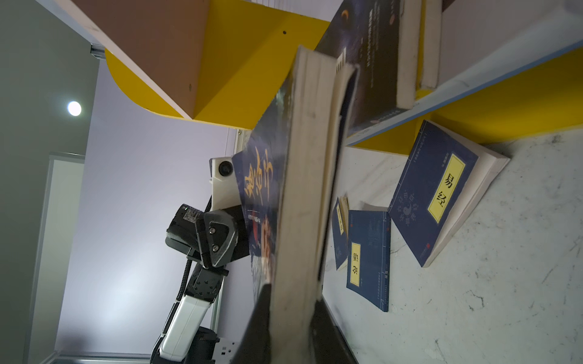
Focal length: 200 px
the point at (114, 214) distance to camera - 749 mm
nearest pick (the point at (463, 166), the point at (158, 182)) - the point at (463, 166)
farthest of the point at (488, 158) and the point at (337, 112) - the point at (488, 158)
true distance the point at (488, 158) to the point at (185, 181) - 821 mm
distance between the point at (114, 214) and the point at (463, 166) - 997 mm
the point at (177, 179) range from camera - 771 mm
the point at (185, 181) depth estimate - 773 mm
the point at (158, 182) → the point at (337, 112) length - 859 mm
